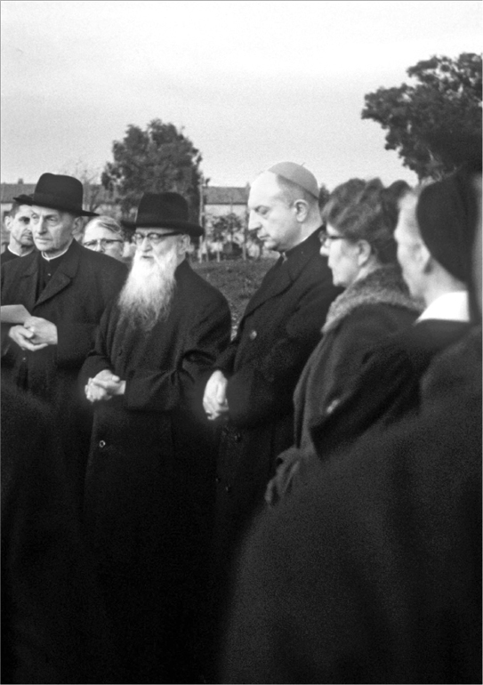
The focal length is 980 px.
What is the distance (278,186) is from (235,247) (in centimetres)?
23

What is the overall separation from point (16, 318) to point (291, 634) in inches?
97.7

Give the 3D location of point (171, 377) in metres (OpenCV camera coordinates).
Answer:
(-0.24, 0.12, 3.33)

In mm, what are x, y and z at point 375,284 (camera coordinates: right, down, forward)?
(367, -159, 2682)

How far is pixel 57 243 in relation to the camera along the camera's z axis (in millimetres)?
3596

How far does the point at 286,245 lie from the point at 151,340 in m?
0.75

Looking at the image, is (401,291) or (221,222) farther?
(221,222)

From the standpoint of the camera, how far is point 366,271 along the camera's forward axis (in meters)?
2.70

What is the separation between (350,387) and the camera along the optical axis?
2666mm

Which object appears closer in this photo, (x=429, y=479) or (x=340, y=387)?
(x=429, y=479)

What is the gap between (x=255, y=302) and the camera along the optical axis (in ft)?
9.85

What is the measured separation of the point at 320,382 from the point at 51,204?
4.38 feet

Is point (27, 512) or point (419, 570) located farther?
point (27, 512)

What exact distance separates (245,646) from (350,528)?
0.22 meters

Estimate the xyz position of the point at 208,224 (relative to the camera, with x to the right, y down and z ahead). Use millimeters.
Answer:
(-110, -394, 3277)

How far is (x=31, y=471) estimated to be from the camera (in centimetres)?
186

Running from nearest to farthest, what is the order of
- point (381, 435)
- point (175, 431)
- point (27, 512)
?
point (27, 512), point (381, 435), point (175, 431)

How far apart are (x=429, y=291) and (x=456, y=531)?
1196mm

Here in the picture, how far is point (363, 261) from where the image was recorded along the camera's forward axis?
2705 millimetres

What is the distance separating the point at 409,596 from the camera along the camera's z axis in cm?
132

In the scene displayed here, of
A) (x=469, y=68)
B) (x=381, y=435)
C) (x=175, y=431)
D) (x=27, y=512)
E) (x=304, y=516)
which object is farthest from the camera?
(x=175, y=431)

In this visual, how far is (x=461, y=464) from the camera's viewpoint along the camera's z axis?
4.47 feet

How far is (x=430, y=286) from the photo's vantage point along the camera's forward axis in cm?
248
